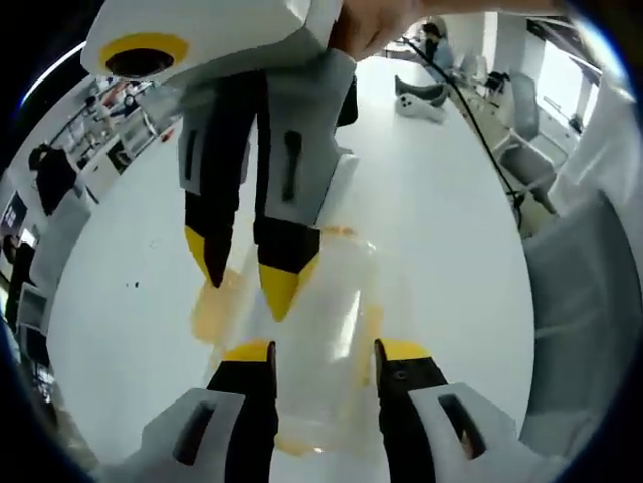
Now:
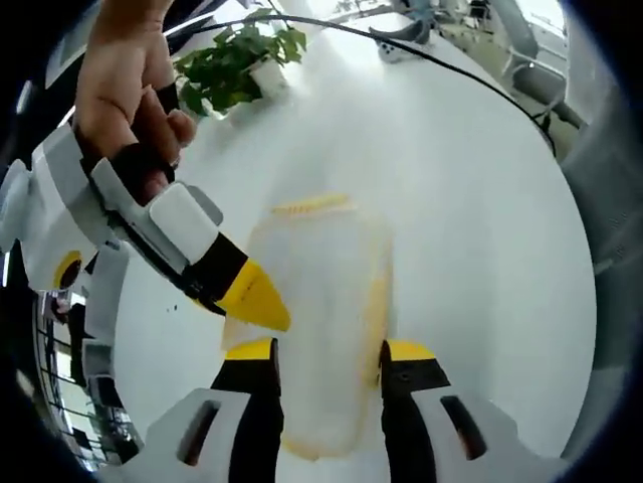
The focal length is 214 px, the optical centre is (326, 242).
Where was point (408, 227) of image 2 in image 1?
[394, 265]
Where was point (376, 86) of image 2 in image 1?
[387, 130]
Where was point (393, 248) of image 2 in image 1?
[378, 279]
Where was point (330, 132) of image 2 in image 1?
hidden
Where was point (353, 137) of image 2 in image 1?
[358, 172]
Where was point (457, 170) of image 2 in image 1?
[442, 227]
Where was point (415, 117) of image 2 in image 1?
[416, 171]
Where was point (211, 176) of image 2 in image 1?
hidden
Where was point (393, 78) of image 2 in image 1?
[404, 129]
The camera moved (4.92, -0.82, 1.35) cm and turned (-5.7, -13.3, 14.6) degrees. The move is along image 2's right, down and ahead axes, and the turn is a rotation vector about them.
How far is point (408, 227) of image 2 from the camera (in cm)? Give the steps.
Same point in image 1: (394, 265)
Lens distortion: small
Without the rotation = (394, 265) rotated by (5.7, 13.3, -14.6) degrees = (455, 219)
Parallax in x = 455 - 408 = 47 px
Pixels from centre = 455 - 326 = 129 px
Depth = (focal length × move right - pixels from centre × move ahead) / parallax = (214 × 4.92 - 129 × 1.35) / 47 = (1052.88 - 174.15) / 47 = 878.73 / 47 = 18.7 cm
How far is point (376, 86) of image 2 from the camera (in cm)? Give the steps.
Same point in image 1: (387, 130)
Lens distortion: too large to triangulate
Depth ≈ 31.8 cm
